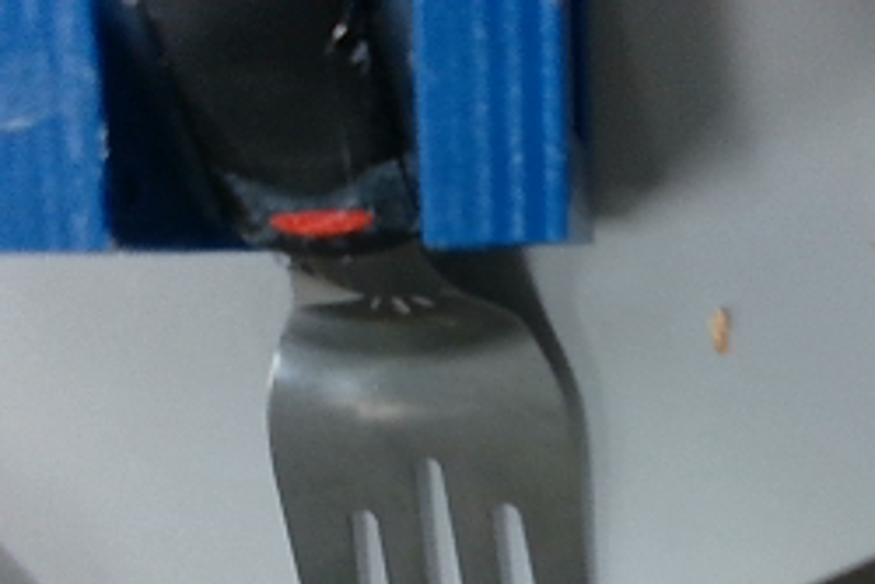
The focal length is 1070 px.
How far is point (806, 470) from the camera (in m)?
0.147
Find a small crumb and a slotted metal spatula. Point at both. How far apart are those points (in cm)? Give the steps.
Small crumb: pixel (722, 323), depth ≈ 14.0 cm
Slotted metal spatula: pixel (425, 428), depth ≈ 14.4 cm
Gap across the image ≈ 4.2 cm
Depth gap = 14.4 − 14.0 = 0.4 cm
Distance = √(gap across the image² + depth gap²) = √(4.2² + 0.4²) = 4.2 cm
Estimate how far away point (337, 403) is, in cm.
14.2
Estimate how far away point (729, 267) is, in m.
0.137
